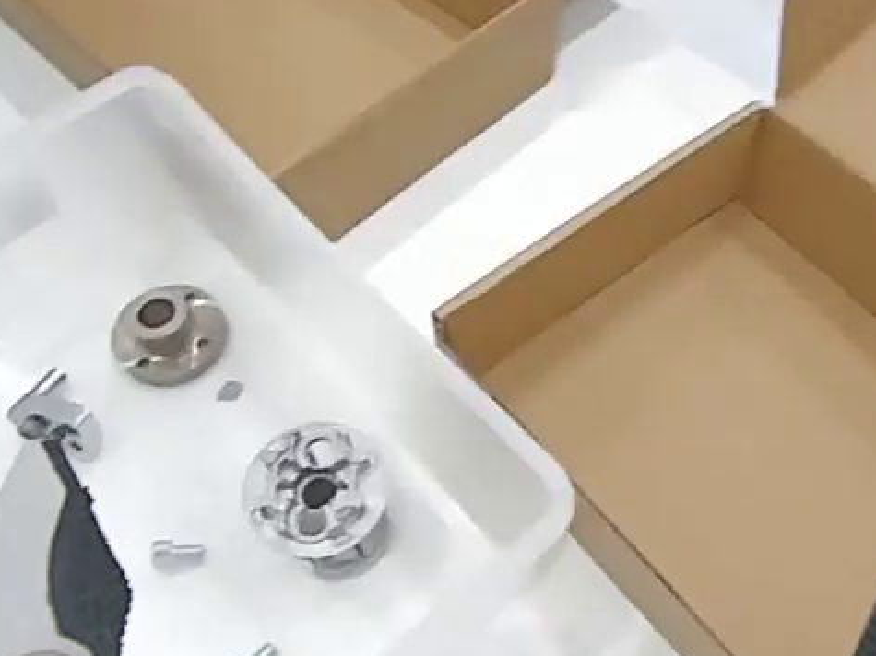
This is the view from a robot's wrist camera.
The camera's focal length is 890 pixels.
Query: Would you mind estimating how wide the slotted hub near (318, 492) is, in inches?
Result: 2.1 in
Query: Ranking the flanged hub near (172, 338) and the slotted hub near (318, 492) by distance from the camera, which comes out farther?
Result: The flanged hub
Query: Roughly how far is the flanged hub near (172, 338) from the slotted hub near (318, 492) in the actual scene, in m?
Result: 0.121 m
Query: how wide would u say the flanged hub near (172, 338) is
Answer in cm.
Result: 5.1 cm
